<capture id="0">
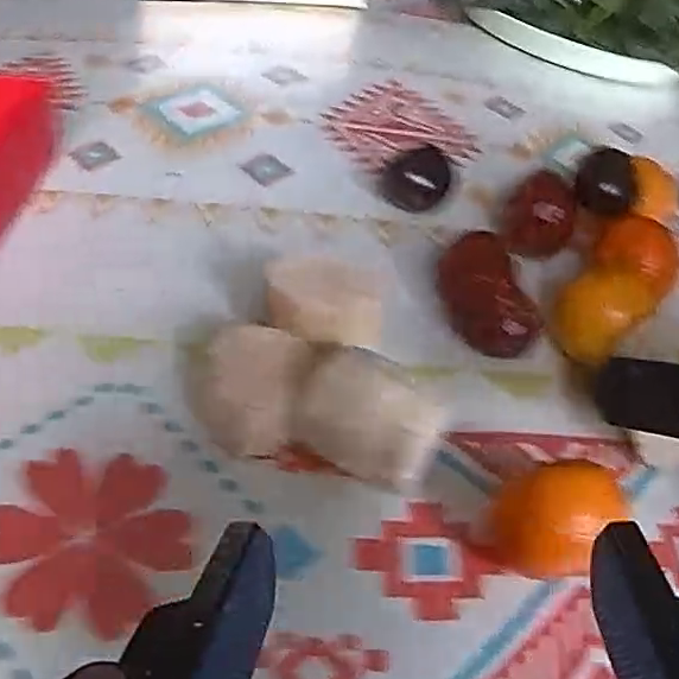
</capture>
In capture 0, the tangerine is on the right.
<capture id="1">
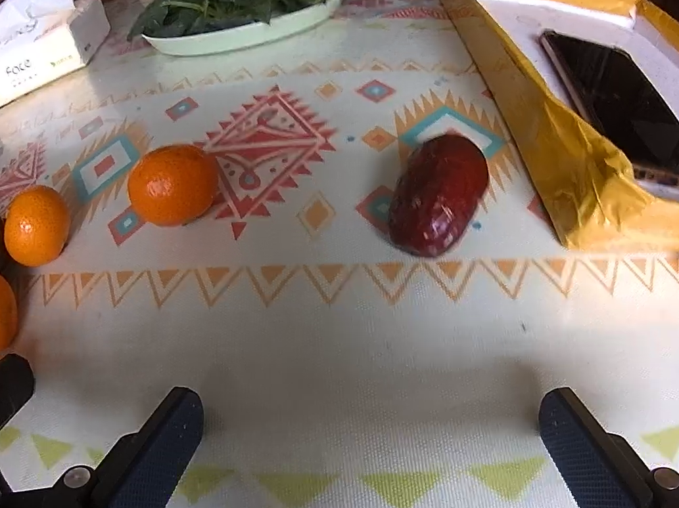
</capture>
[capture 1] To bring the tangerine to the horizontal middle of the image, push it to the right.
